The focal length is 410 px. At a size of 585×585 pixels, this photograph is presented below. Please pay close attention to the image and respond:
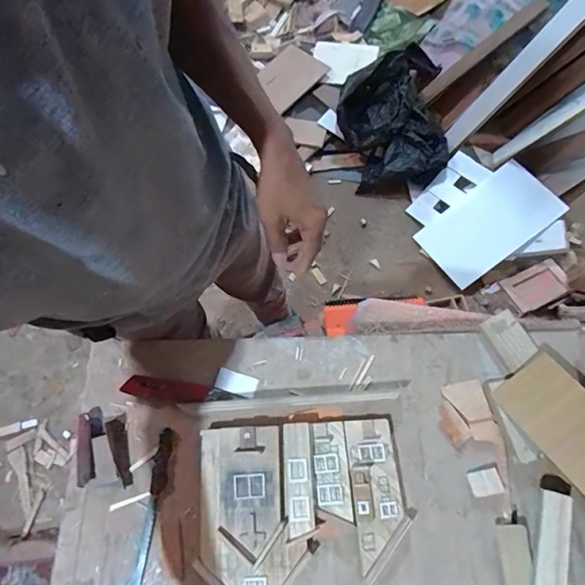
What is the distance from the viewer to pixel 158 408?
621 mm

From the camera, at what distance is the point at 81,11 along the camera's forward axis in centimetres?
20.2

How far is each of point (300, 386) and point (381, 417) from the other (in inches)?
5.16

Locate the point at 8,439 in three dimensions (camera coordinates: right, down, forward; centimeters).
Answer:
(-87.9, 45.5, 126.5)

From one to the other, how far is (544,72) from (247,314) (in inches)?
53.13

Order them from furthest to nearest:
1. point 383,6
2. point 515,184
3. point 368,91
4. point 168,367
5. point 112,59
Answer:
point 383,6
point 368,91
point 515,184
point 168,367
point 112,59

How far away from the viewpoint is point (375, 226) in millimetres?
1571

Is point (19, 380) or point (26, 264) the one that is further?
point (19, 380)

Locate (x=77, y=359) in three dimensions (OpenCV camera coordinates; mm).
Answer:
(-731, 227, 1386)

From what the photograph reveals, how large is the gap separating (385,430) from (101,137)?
525 millimetres

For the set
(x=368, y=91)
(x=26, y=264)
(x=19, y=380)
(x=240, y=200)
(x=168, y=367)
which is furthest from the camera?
(x=368, y=91)

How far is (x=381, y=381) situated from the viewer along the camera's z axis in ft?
2.080

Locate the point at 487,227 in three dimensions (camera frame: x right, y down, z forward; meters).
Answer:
(0.710, -0.235, 1.484)

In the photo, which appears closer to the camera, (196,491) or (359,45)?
(196,491)

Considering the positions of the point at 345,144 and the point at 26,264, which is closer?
the point at 26,264

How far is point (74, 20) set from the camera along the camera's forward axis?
0.200 meters

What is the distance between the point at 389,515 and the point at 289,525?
137 millimetres

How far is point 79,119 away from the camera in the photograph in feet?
0.731

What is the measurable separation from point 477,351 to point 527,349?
0.071 m

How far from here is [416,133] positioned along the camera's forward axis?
5.170 feet

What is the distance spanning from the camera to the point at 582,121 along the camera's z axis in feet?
4.959

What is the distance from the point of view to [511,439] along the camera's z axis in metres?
0.587

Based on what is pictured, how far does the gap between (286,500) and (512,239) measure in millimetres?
1280
